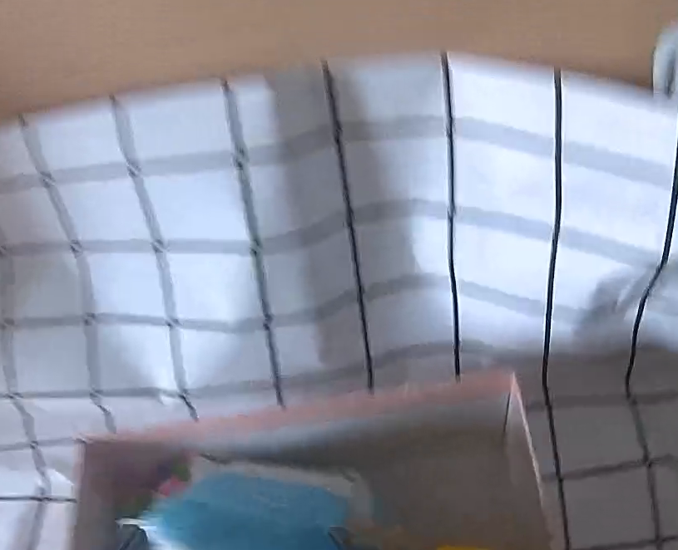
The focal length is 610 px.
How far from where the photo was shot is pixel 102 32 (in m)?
0.205

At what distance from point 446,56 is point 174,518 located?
0.187 meters

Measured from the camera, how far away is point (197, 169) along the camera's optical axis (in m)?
0.225

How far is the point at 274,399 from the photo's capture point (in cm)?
27.7

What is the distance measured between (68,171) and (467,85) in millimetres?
160

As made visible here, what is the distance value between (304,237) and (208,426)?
8.9 cm

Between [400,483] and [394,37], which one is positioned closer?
[394,37]

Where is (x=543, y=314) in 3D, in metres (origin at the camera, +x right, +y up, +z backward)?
(0.090, -0.014, -0.258)

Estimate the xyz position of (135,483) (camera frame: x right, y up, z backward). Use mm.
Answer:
(-90, -93, -253)

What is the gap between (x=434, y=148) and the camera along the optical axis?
237 mm

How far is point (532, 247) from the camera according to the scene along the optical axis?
0.243 metres

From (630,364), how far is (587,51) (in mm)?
146

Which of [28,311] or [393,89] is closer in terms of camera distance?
[393,89]

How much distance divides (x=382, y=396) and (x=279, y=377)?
0.053 metres

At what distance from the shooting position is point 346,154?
24.1cm

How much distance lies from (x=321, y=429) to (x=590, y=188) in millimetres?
144

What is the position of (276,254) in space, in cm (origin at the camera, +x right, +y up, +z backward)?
(-2.4, 0.8, -24.2)

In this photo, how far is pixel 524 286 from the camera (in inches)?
10.01

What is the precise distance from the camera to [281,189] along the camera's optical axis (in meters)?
0.231

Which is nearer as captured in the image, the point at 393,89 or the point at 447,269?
the point at 393,89

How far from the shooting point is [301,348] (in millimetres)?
264
